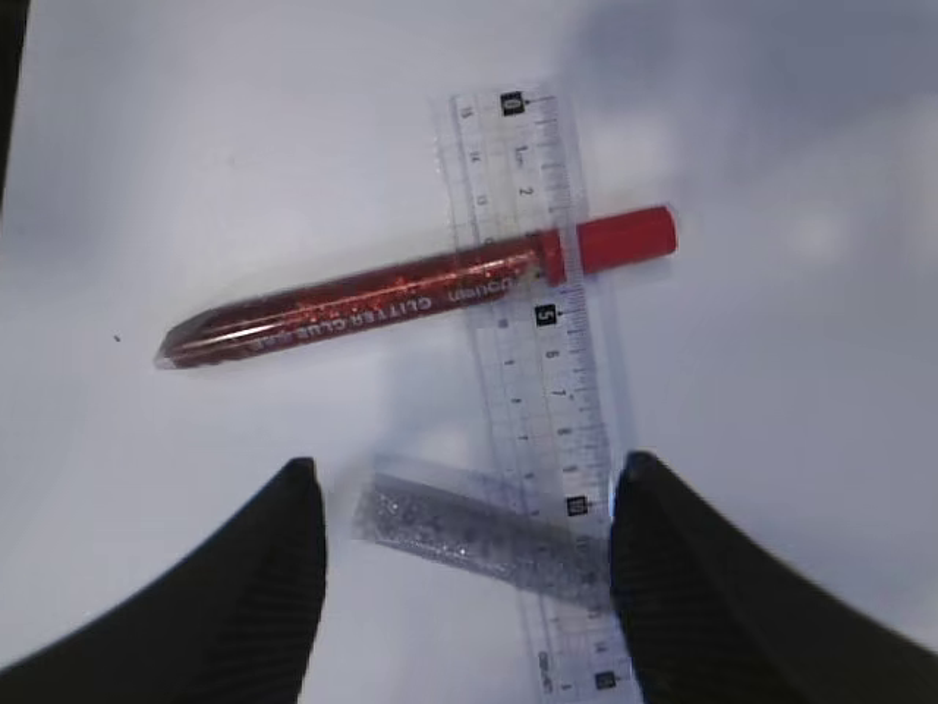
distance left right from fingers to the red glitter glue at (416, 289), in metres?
Left: 0.011m.
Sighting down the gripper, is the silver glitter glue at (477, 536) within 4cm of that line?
No.
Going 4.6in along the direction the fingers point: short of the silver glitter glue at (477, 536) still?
No.
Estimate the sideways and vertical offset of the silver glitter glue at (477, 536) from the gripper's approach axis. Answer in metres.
Right: 0.004m and down: 0.058m.
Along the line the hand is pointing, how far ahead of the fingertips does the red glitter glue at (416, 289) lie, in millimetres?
Approximately 67mm.
